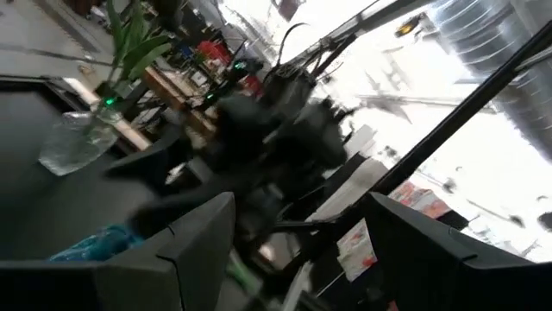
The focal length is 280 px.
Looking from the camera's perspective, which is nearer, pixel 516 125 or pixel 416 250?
pixel 416 250

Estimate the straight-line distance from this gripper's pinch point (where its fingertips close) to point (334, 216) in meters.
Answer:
0.666

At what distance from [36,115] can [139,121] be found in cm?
202.0

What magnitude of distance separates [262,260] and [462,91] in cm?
316.4

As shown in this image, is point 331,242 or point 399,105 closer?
point 331,242

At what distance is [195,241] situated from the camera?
0.067 m

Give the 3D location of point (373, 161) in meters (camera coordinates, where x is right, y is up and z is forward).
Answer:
(1.265, -0.043, 3.710)

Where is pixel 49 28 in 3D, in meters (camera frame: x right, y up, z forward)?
(-2.543, 1.435, 3.083)

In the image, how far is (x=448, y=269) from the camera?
2.45 inches

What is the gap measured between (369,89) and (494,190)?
2459 millimetres

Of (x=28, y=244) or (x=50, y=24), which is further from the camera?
(x=50, y=24)

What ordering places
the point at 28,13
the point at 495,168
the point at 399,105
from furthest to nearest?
the point at 399,105
the point at 495,168
the point at 28,13

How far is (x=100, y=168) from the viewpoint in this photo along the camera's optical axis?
0.543 meters

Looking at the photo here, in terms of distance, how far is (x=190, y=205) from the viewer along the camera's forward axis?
0.237 meters

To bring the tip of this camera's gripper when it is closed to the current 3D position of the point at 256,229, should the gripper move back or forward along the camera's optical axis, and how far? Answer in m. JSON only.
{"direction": "forward", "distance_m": 0.145}

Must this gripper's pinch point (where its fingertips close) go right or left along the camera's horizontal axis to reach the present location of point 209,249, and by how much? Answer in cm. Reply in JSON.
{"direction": "left", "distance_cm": 2.9}

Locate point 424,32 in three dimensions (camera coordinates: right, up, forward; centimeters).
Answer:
(175.4, 149.5, 330.4)

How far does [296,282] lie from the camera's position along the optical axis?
711 mm

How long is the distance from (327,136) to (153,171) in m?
0.183

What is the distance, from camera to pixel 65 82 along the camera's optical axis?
2.125 feet

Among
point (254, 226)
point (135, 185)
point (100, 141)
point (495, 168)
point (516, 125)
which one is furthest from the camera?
point (495, 168)

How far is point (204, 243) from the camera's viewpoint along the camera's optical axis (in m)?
0.072

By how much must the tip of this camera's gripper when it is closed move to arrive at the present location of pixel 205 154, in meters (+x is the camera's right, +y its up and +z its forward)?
(-0.086, 0.023, 0.186)

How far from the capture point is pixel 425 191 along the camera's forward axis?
2951mm

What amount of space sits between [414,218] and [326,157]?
0.221 metres

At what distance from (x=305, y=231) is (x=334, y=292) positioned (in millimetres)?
2512

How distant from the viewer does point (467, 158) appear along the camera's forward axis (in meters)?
4.021
